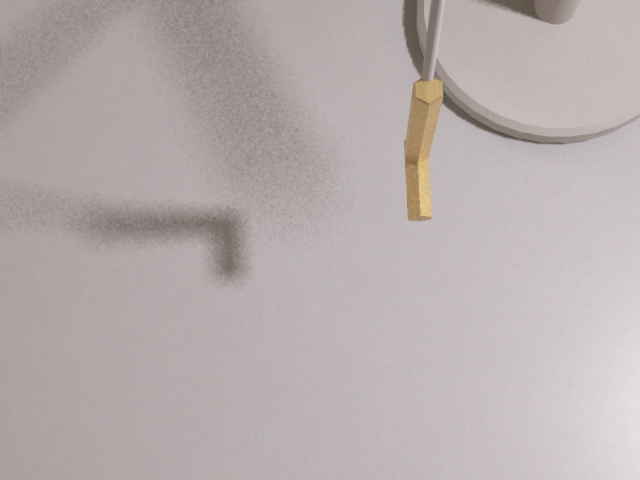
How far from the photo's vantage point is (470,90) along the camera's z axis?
16.95 inches

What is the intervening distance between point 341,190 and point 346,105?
44 mm

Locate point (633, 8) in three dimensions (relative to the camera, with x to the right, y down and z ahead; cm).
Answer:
(15.1, -11.1, 43.7)

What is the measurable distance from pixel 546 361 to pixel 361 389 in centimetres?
8.4

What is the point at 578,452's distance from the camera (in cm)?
39.9

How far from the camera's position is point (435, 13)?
216mm

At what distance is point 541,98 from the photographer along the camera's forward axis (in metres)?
0.428

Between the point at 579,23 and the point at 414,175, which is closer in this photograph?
the point at 414,175

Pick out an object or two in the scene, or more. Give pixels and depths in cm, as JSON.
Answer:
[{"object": "hex key", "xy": [420, 146], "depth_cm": 29.1}]

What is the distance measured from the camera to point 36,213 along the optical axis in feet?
1.449

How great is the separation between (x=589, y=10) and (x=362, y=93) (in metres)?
0.116

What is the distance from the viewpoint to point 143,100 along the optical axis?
454 millimetres

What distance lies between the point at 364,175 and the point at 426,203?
130 mm

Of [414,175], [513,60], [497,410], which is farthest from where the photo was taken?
[513,60]

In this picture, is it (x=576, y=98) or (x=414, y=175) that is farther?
(x=576, y=98)

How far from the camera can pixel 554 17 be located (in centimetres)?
43.1

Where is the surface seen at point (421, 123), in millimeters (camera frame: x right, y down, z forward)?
(30, -34, 269)

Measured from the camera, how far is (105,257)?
43.4cm
